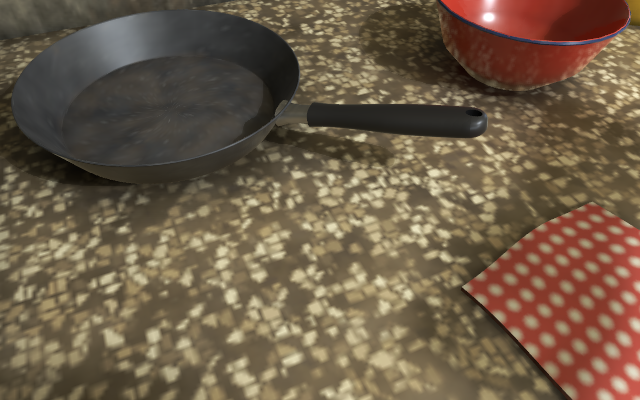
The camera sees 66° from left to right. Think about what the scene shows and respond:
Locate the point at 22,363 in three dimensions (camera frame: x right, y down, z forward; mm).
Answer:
(-204, 112, 338)

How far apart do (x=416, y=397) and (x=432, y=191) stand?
7.77 inches

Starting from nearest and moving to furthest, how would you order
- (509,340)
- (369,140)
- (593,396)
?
(593,396) → (509,340) → (369,140)

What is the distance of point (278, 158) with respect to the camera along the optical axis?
488mm

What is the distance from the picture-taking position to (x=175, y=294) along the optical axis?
378mm

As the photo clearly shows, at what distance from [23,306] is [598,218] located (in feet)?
1.563

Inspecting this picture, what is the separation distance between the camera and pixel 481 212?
1.456ft

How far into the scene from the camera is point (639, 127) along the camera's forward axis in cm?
53.5

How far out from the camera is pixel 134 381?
0.331 meters

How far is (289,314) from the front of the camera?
368 mm

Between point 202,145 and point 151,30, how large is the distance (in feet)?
0.657

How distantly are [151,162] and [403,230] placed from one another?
0.247 meters

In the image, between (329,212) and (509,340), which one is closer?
(509,340)

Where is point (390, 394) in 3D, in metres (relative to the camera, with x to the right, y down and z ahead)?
(0.047, 0.130, 0.328)

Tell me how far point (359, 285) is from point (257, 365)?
100 mm

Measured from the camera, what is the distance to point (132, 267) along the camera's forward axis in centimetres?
39.5

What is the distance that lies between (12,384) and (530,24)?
0.669 metres

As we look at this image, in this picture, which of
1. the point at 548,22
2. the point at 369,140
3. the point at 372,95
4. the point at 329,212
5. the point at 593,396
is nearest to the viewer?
the point at 593,396

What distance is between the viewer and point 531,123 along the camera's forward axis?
1.759 feet

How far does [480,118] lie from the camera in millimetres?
397

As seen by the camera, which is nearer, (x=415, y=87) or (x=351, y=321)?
(x=351, y=321)

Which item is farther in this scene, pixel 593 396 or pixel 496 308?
pixel 496 308

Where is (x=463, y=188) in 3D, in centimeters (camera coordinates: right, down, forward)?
(13.5, -1.1, 46.4)
